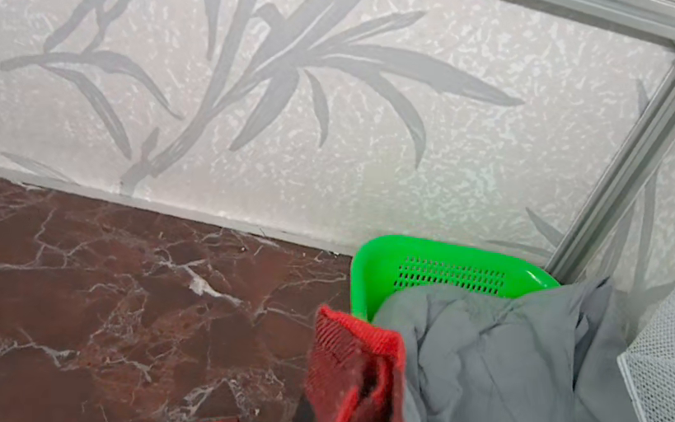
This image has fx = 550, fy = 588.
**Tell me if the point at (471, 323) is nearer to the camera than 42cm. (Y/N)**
N.

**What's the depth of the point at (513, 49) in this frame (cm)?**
That's 61.6cm.

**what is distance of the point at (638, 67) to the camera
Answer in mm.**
Close to 613mm.

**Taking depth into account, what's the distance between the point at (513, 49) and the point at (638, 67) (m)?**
Roughly 0.141m.

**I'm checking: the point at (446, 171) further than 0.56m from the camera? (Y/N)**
Y.

